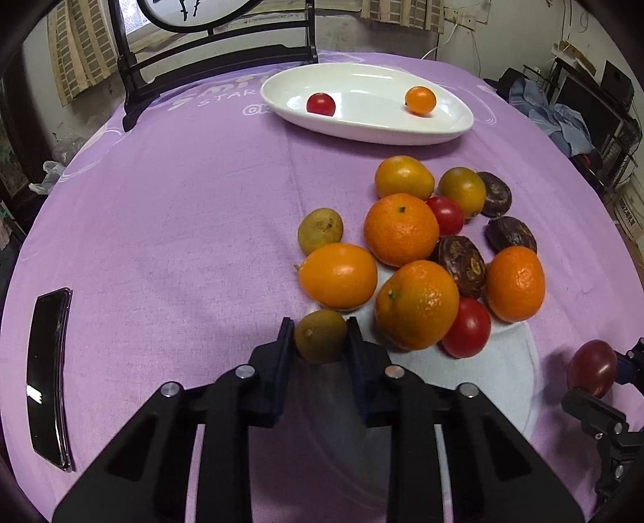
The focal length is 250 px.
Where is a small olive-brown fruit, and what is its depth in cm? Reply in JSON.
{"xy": [319, 336], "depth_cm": 10.5}
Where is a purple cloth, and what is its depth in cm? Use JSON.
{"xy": [181, 225], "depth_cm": 16.3}
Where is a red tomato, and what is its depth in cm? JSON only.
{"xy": [320, 103], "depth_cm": 20.7}
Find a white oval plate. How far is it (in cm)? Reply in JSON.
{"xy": [362, 128], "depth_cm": 17.4}
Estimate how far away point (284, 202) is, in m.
0.17
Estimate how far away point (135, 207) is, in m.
0.18
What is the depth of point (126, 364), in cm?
11.0
